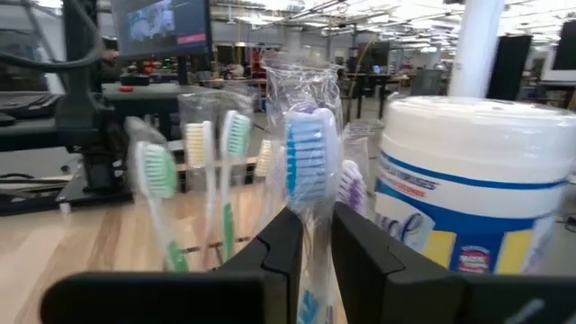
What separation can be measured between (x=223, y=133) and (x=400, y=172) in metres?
0.112

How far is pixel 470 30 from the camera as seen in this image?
16.688ft

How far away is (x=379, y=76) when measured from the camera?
5085mm

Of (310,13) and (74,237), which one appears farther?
(310,13)

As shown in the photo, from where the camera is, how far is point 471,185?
148mm

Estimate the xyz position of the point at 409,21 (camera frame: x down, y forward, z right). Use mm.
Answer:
(-2591, 5299, 2228)

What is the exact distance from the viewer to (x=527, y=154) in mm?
141

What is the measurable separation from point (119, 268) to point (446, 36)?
20.898ft

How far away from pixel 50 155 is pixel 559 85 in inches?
152.23

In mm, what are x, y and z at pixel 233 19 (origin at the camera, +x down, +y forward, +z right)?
(-2746, 5561, -1040)

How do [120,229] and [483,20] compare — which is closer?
[120,229]

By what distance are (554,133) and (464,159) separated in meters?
0.043

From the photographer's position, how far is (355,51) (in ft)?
17.943

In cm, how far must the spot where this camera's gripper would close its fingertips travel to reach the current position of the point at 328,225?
0.9

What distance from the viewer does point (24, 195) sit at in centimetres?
47.4

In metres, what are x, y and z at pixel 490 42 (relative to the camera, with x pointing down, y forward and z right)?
(-2.090, 5.030, 3.513)

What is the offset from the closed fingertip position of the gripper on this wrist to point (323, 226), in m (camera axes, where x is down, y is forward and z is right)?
(0.004, -0.006, 0.002)

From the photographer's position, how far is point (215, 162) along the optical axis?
195 millimetres

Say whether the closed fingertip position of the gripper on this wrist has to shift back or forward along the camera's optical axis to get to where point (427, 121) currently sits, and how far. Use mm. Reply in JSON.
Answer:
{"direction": "forward", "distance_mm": 50}

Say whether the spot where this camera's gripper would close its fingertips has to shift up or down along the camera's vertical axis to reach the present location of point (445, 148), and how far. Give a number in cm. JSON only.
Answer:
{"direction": "up", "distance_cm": 2.6}

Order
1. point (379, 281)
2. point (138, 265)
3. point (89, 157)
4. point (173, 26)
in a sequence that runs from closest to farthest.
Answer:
point (379, 281) → point (138, 265) → point (89, 157) → point (173, 26)

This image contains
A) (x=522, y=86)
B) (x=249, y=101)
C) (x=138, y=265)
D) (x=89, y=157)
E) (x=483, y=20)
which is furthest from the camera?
(x=522, y=86)

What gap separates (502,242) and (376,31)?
19.567 ft

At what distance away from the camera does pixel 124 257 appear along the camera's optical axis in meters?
0.368

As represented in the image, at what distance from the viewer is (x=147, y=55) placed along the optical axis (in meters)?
1.033

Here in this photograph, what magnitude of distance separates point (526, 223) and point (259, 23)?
20.209 feet

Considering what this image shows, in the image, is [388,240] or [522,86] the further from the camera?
[522,86]
